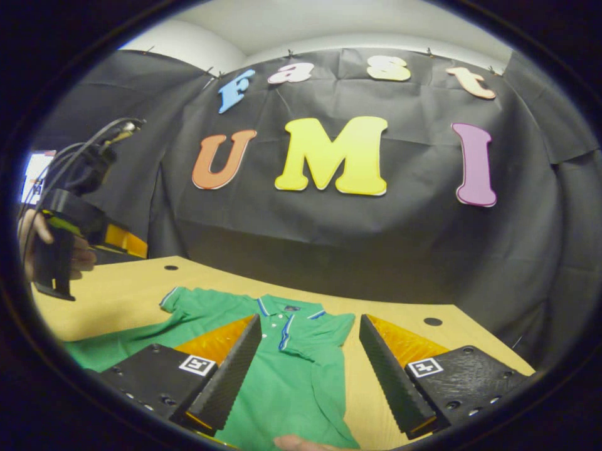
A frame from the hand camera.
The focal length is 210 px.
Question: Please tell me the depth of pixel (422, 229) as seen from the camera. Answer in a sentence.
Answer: Looking through the camera, pixel (422, 229) is about 479 millimetres away.

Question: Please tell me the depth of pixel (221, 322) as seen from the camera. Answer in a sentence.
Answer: Looking through the camera, pixel (221, 322) is about 343 millimetres away.

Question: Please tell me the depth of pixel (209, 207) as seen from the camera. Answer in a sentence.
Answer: Looking through the camera, pixel (209, 207) is about 730 millimetres away.

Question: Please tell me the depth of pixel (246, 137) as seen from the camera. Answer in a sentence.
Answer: Looking through the camera, pixel (246, 137) is about 750 millimetres away.

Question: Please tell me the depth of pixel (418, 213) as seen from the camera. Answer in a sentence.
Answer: Looking through the camera, pixel (418, 213) is about 481 millimetres away.

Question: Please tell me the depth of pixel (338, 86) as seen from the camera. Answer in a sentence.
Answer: Looking through the camera, pixel (338, 86) is about 636 millimetres away.

